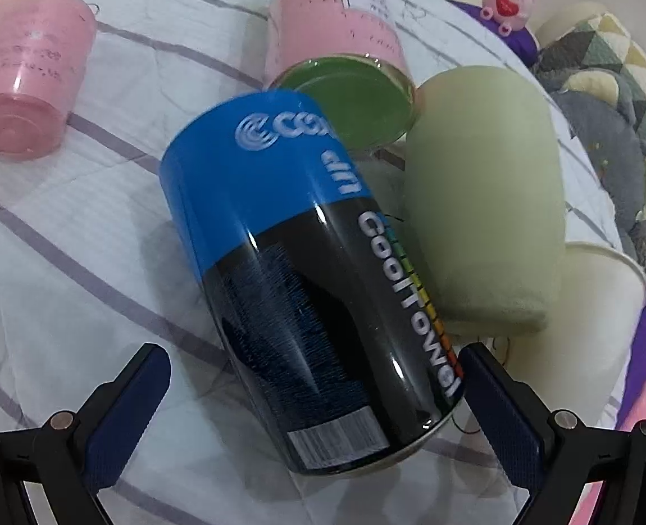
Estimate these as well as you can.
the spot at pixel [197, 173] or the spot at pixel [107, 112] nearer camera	the spot at pixel [197, 173]
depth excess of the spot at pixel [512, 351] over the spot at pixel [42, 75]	2 inches
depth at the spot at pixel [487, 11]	22 inches
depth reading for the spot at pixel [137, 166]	5 inches
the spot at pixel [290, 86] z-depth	5 inches
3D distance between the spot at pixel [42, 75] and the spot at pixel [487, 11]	33 inches
